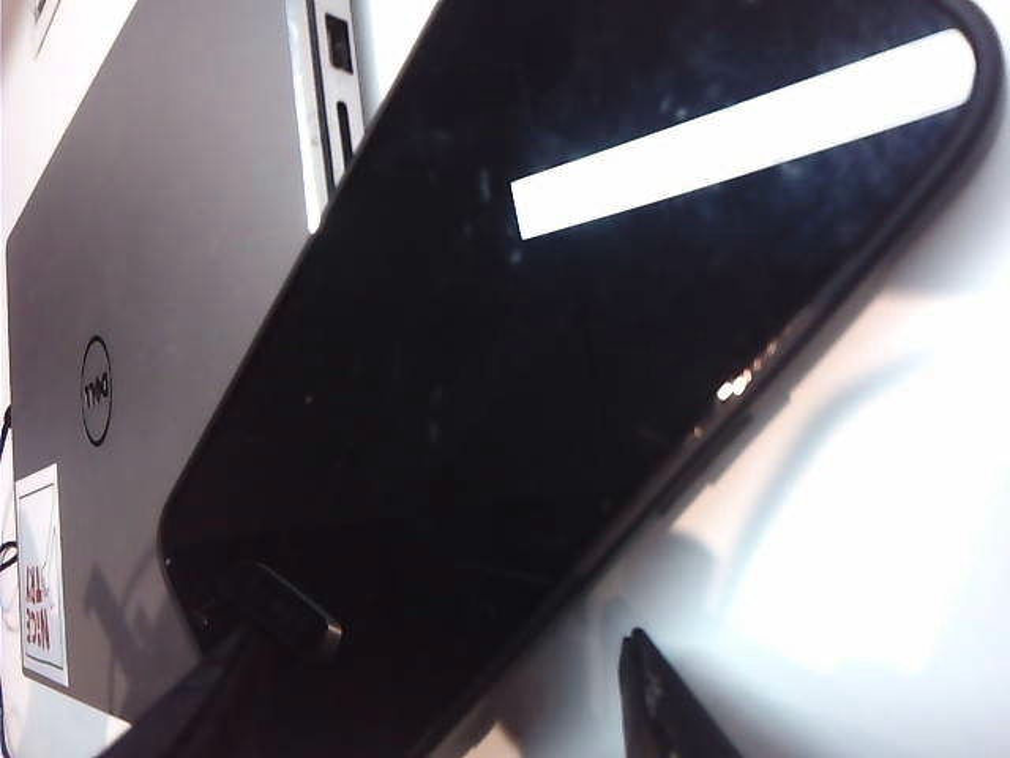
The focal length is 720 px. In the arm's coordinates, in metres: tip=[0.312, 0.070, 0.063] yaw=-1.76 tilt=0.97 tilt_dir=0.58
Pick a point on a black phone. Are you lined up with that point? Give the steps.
Black phone: pixel (605, 206)
Going straight down, the gripper lands at: (504, 641)
Error right in the image: about 0.018 m
Error up in the image: about 0.059 m
Image right, in the arm's axes = (cos(yaw), sin(yaw)) = (cos(-1.76), sin(-1.76)) = (-0.188, -0.982)
Image up, in the arm's axes = (-sin(yaw), cos(yaw)) = (0.982, -0.188)
Move = error right * image right + error up * image up = 0.018 * (-0.188, -0.982) + 0.059 * (0.982, -0.188) = (0.055, -0.029) m
New position = tip + move = (0.312, 0.070) + (0.055, -0.029) = (0.367, 0.041) m
Length of the move = sqrt(0.055^2 + (-0.029)^2) = 0.062 m
Lined up (within 0.02 m)? 0.062 >= 0.02, so no
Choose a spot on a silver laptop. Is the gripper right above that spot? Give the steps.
Silver laptop: pixel (160, 236)
Going straight down, the gripper lands at: (504, 641)
Error right in the image: about -0.149 m
Error up in the image: about 0.086 m
Image right, in the arm's axes = (cos(yaw), sin(yaw)) = (cos(-1.76), sin(-1.76)) = (-0.188, -0.982)
Image up, in the arm's axes = (-sin(yaw), cos(yaw)) = (0.982, -0.188)
Move = error right * image right + error up * image up = -0.149 * (-0.188, -0.982) + 0.086 * (0.982, -0.188) = (0.112, 0.130) m
New position = tip + move = (0.312, 0.070) + (0.112, 0.130) = (0.424, 0.200) m
Length of the move = sqrt(0.112^2 + 0.130^2) = 0.172 m
Lined up (within 0.02 m)? 0.172 >= 0.02, so no
